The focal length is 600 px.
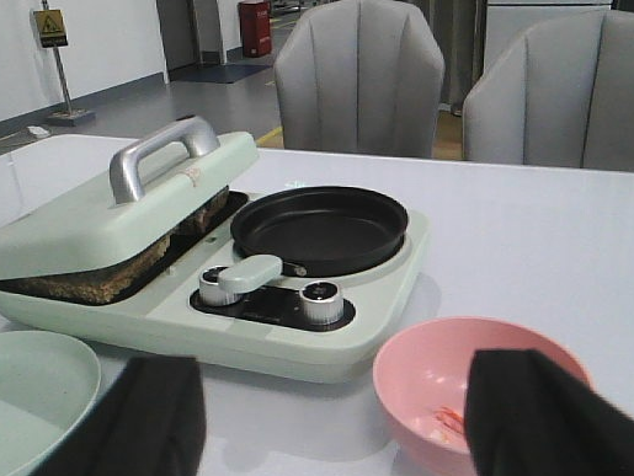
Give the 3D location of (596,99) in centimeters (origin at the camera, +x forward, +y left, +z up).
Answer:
(123.9, -57.0, 28.4)

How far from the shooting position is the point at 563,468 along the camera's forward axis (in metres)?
0.076

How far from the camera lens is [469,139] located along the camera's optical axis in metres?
1.255

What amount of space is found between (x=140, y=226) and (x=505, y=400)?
0.409 metres

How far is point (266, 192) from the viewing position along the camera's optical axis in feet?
2.774

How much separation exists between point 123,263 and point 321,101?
139.3 centimetres

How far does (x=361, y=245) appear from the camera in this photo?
551 millimetres

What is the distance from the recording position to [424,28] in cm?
170.5

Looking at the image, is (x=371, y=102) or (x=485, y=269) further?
(x=371, y=102)

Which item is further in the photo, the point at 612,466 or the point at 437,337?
the point at 437,337

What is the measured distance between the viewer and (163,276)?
1.686ft

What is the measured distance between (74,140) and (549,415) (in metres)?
1.168

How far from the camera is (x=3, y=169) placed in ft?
3.278

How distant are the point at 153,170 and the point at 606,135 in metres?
1.007

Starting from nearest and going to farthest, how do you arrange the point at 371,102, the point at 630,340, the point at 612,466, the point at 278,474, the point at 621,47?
the point at 612,466 < the point at 278,474 < the point at 630,340 < the point at 621,47 < the point at 371,102

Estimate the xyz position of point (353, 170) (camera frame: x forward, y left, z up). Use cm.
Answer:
(90.4, -5.5, 10.1)

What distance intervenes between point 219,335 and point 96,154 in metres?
0.712

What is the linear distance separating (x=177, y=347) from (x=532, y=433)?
407 millimetres

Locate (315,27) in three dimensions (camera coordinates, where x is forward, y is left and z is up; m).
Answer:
(1.767, 0.004, 0.614)

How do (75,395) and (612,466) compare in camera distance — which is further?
(75,395)

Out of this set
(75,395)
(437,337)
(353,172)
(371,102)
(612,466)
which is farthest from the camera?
(371,102)

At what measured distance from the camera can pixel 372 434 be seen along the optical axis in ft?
1.373

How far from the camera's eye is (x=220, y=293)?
0.458 m
